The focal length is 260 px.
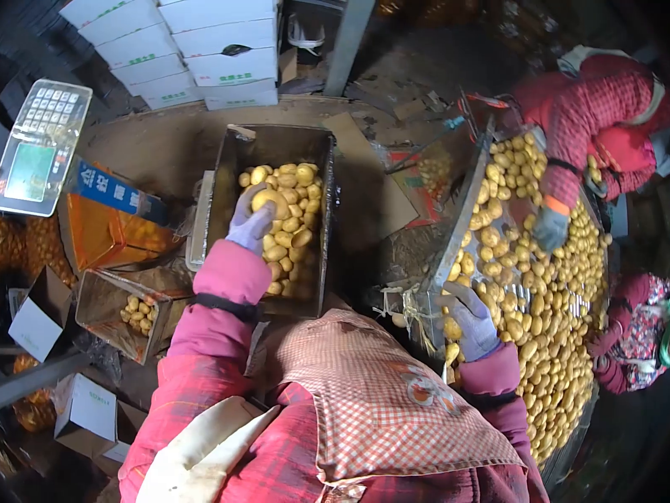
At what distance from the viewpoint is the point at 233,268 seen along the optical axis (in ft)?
1.061

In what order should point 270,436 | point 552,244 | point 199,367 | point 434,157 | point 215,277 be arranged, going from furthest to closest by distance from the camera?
point 434,157 → point 552,244 → point 215,277 → point 199,367 → point 270,436

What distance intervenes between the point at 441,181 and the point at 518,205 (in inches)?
25.33

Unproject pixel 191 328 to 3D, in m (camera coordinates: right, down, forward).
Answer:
(-0.175, 0.096, 0.271)

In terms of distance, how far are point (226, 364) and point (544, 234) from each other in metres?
0.699

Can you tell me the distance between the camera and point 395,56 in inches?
46.28

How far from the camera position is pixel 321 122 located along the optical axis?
3.958ft

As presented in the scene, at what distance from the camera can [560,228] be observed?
17.18 inches

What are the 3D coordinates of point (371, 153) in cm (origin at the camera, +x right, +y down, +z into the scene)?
(18.3, -47.6, 118.5)

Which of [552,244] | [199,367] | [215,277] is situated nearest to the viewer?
[199,367]

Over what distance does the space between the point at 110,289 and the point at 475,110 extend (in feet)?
5.038

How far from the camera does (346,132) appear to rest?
119.0cm

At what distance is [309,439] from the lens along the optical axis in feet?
0.442

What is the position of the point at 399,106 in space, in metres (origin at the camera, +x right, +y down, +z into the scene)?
(0.380, -0.820, 1.268)

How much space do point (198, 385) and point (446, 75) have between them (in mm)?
2083

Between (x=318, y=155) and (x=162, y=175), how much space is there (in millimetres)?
930

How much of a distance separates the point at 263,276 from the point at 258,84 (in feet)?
3.419

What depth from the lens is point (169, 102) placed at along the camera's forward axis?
3.368 ft

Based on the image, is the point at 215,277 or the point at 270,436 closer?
the point at 270,436

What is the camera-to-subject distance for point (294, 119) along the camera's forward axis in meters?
1.212

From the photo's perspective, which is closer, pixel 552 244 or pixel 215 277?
pixel 215 277

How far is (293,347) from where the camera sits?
0.381m
